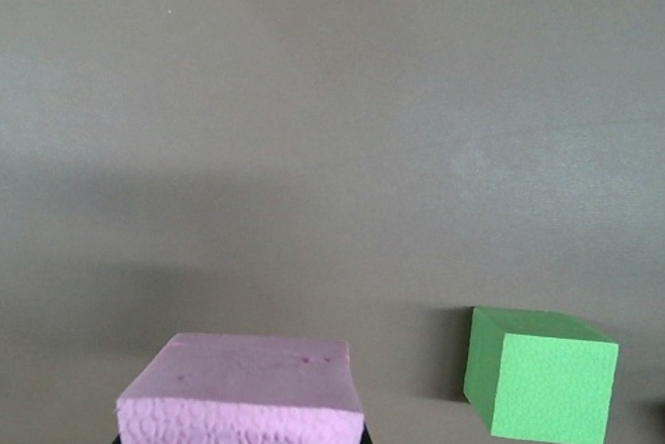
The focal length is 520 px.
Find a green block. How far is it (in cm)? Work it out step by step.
Pixel: (540, 375)
Endpoints: (465, 367), (612, 385)
Span in the image = sqrt((612 - 465)^2 + (385 - 367)^2) = 148 px
Real span ≈ 8.3 cm
Distance from the camera = focal length * real span / span in the image = 520 * 8.3 / 148 = 29.2 cm
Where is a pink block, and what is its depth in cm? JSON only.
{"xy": [243, 425], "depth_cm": 12.1}
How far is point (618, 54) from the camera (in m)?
0.318
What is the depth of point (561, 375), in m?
0.285
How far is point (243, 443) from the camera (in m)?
0.121
